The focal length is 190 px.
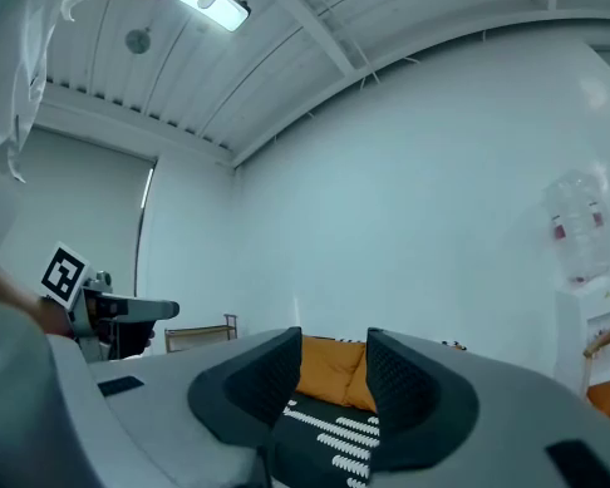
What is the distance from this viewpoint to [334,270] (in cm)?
136.1

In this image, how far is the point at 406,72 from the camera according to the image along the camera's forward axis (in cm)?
110.3

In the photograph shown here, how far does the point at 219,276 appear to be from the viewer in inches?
87.42

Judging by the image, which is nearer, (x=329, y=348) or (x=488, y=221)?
(x=488, y=221)

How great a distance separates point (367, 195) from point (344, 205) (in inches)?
7.58

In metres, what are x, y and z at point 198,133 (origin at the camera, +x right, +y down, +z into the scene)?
(-1.390, -1.371, 2.086)

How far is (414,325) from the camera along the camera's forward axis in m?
0.93

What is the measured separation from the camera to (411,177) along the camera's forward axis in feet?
3.43

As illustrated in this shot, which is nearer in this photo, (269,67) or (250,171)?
(269,67)

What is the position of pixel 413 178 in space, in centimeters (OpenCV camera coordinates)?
(68.2, -41.6, 103.6)

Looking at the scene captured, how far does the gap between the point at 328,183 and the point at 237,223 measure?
1420 mm

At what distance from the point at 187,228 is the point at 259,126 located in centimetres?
146.9

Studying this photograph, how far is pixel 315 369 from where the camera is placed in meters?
1.01

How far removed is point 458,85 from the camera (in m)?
0.81

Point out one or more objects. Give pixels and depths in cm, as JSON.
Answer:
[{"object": "orange pillows", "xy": [329, 361], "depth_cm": 102.1}]

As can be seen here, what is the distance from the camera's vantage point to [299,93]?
5.375 feet

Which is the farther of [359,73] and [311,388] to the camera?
[359,73]

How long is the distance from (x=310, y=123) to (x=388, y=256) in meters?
1.59
